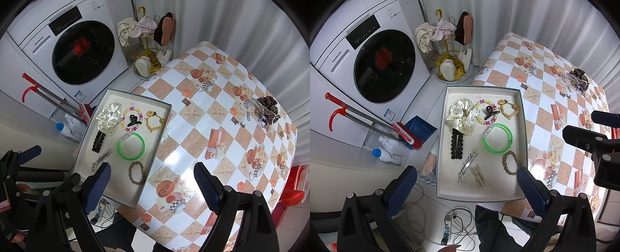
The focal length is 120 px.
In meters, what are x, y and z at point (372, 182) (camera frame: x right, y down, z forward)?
(-0.498, 0.267, 0.448)

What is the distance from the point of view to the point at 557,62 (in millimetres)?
389

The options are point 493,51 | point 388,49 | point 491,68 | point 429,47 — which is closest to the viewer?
point 491,68

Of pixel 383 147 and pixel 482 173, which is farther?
pixel 383 147

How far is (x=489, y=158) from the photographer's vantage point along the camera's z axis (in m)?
0.284

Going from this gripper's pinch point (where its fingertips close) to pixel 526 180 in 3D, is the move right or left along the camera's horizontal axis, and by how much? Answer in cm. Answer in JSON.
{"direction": "right", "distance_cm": 5.1}

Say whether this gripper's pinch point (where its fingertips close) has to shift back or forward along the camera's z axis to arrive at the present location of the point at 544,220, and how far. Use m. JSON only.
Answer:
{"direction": "back", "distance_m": 0.089}

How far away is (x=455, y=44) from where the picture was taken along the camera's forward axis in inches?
35.14

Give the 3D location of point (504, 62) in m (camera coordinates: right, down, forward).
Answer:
(0.140, -0.260, 0.376)

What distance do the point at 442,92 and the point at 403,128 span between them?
0.469 metres

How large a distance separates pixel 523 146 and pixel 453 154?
0.173 metres

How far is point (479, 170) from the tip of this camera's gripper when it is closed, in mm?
161

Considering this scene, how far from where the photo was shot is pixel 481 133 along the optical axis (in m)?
0.301

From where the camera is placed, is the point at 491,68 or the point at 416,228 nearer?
the point at 491,68

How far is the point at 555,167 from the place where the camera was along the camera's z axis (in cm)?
26.7

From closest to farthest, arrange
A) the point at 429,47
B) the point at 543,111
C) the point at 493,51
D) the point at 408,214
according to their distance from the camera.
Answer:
the point at 543,111 < the point at 493,51 < the point at 429,47 < the point at 408,214

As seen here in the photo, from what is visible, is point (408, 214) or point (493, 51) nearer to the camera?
point (493, 51)

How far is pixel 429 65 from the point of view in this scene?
1117mm

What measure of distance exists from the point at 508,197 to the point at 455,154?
0.559 feet

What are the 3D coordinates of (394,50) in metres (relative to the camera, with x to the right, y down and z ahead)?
(-0.442, -0.502, 0.511)

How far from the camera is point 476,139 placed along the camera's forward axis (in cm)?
29.7

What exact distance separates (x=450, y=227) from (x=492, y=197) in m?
0.704

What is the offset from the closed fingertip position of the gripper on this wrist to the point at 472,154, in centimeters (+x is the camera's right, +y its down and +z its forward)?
(1.5, 1.8, 15.5)

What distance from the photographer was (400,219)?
2.305 feet

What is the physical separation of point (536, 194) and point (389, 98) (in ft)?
2.955

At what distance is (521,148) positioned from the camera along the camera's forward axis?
279mm

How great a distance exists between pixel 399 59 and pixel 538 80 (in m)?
0.799
